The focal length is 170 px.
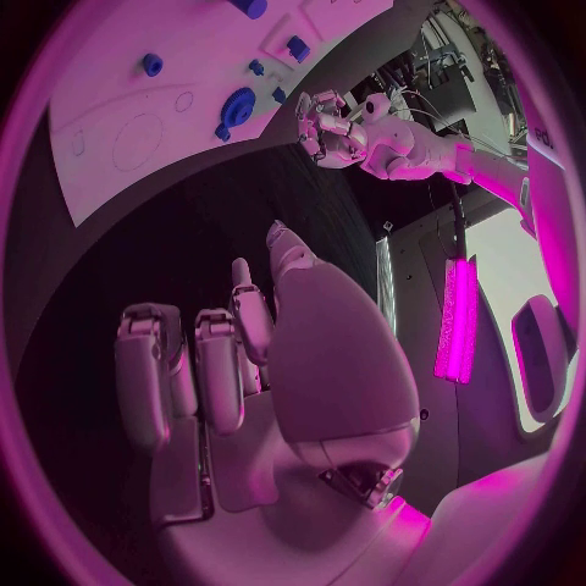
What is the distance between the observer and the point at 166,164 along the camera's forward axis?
174mm

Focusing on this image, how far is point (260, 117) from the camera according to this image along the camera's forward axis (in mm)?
273

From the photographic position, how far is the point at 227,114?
18.0 cm

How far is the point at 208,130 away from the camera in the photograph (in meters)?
0.190

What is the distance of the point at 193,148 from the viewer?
198mm

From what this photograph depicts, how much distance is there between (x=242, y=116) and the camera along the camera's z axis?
0.200m
